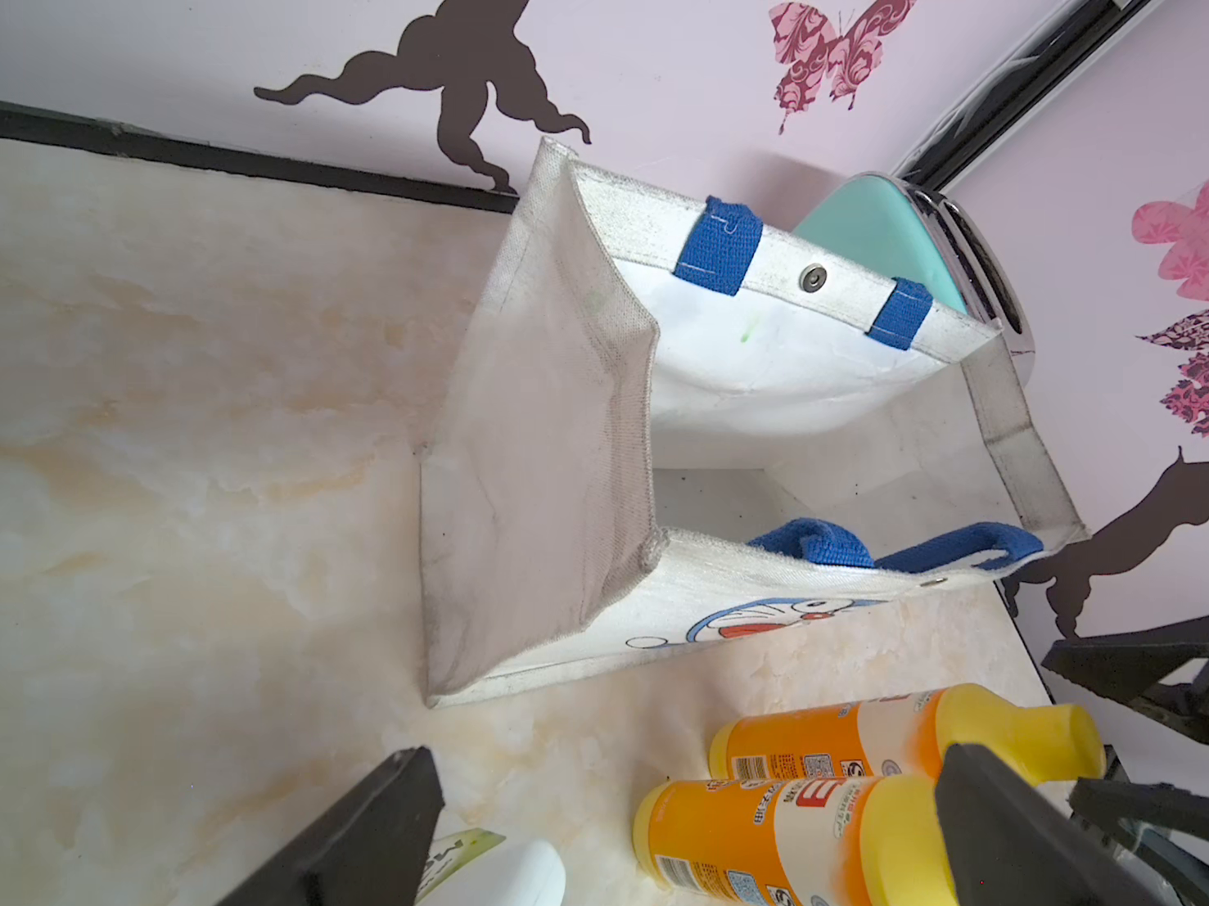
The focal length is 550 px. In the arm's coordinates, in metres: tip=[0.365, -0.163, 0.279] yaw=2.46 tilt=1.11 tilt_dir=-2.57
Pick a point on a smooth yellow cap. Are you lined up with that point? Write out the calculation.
Smooth yellow cap: at (1046, 741)
Spot straight below the gripper: (414, 815)
Error right in the picture ≈ 0.214 m
Error up in the picture ≈ 0.023 m
Picture right, in the arm's axes = (cos(yaw), sin(yaw)) = (cos(2.46), sin(2.46)) = (-0.777, 0.630)
Picture up, in the arm's axes = (-sin(yaw), cos(yaw)) = (-0.630, -0.777)
Move = error right · picture right + error up · picture up = 0.214 · (-0.777, 0.630) + 0.023 · (-0.630, -0.777) = (-0.181, 0.117) m
Target = tip + move = (0.365, -0.163) + (-0.181, 0.117) = (0.184, -0.046) m
Length of the move = √((-0.181)² + 0.117²) = 0.216 m
Lined up (within 0.02 m)? 0.216 ≥ 0.02, so no
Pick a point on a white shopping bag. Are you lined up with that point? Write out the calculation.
White shopping bag: at (702, 390)
Spot straight below the gripper: (414, 815)
Error right in the picture ≈ 0.091 m
Error up in the picture ≈ 0.207 m
Picture right, in the arm's axes = (cos(yaw), sin(yaw)) = (cos(2.46), sin(2.46)) = (-0.777, 0.630)
Picture up, in the arm's axes = (-sin(yaw), cos(yaw)) = (-0.630, -0.777)
Move = error right · picture right + error up · picture up = 0.091 · (-0.777, 0.630) + 0.207 · (-0.630, -0.777) = (-0.201, -0.104) m
Target = tip + move = (0.365, -0.163) + (-0.201, -0.104) = (0.164, -0.267) m
Length of the move = √((-0.201)² + (-0.104)²) = 0.226 m
Lined up (within 0.02 m)? 0.226 ≥ 0.02, so no
